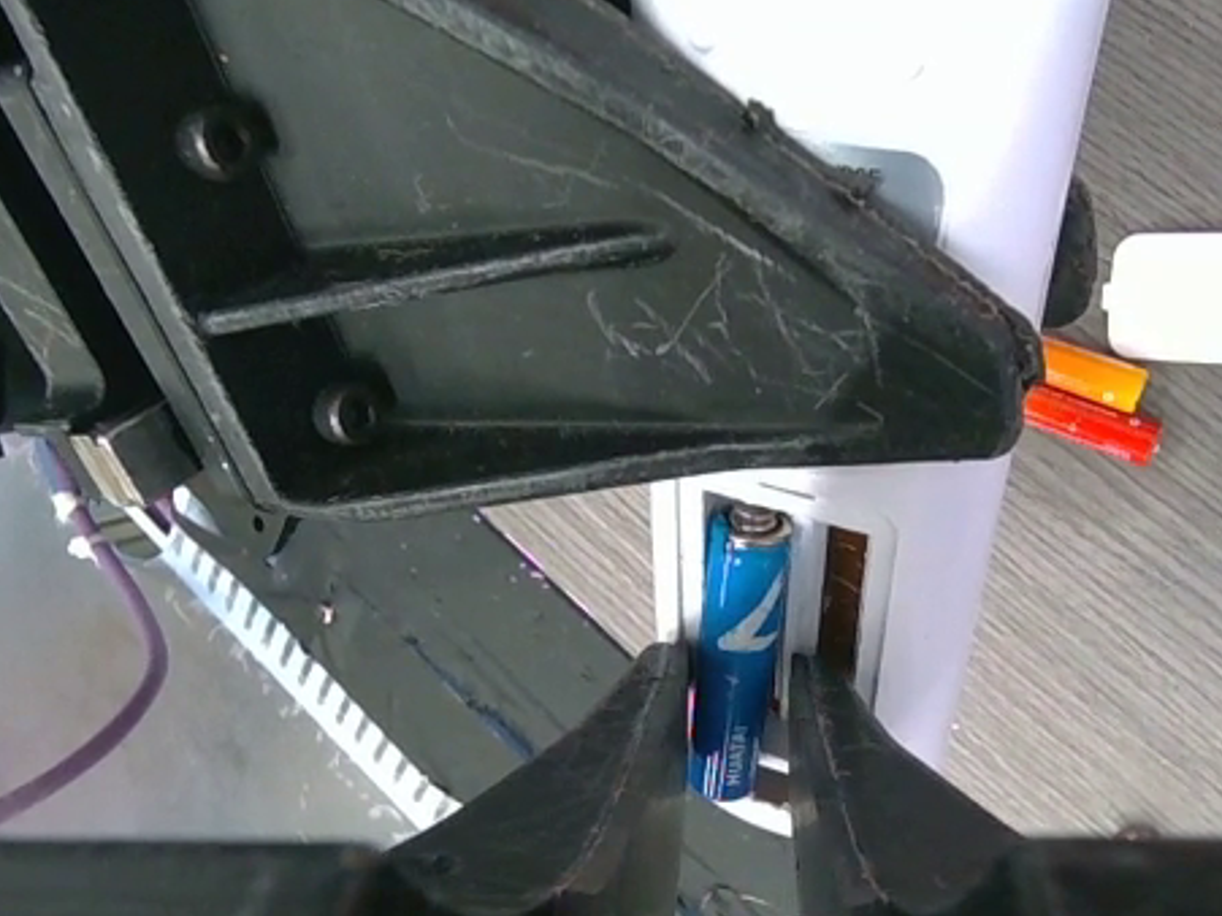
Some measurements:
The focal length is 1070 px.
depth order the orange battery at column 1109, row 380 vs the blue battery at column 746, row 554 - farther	orange battery
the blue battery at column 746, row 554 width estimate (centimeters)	1
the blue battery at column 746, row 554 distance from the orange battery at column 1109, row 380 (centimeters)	14
